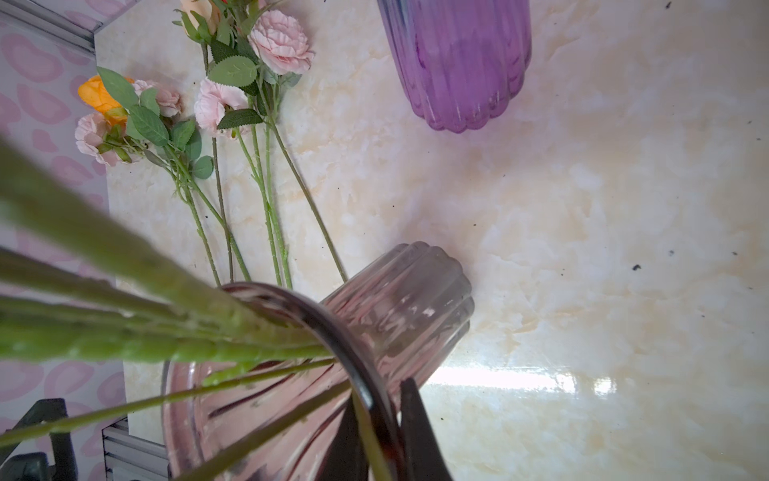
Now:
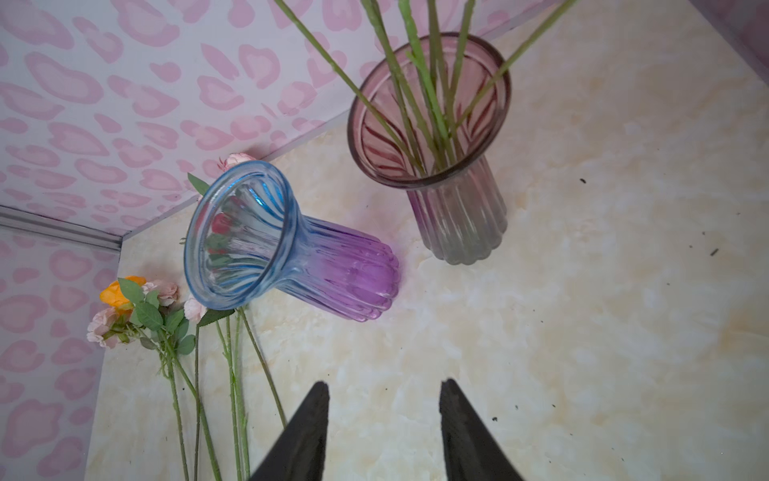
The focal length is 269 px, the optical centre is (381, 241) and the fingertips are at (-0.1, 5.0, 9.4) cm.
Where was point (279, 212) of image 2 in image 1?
out of view
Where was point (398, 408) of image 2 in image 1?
[489, 247]
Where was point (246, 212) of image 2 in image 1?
out of view
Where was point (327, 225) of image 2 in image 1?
out of view
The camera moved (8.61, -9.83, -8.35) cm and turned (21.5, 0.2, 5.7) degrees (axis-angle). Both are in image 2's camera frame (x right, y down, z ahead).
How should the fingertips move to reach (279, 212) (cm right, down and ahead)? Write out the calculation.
Match in image 1: out of view, so can't triangulate
Estimated depth ~ 21.9 cm
Right of the camera ~ -8.4 cm
Down from the camera ~ -2.2 cm
From the fingertips = (right, down, depth) - fingertips = (-8.4, -2.2, 21.9) - (-0.1, 5.0, 9.4) = (-8.3, -7.2, 12.5) cm
Between the fingers? no
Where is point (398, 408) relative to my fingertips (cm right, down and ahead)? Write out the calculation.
Match in image 1: (489, 247)
Lens distortion: small
Without the rotation = (489, 247) rotated by (-21.5, -0.2, -5.7) degrees = (501, 342)
Disparity in x = 501 - 398 = 103 px
Pixels from centre = 501 - 381 = 120 px
Depth = (focal length * move right - pixels from centre * move ahead) / disparity = (269 * 8.61 - 120 * (-8.35)) / 103 = (2316.09 - (-1002)) / 103 = 3318.09 / 103 = 32.2 cm
Right of the camera ~ 2.0 cm
Down from the camera ~ 18.7 cm
From the fingertips = (right, down, depth) - fingertips = (2.0, 18.7, 32.2) - (-0.1, 5.0, 9.4) = (2.1, 13.7, 22.8) cm
Between the fingers? no
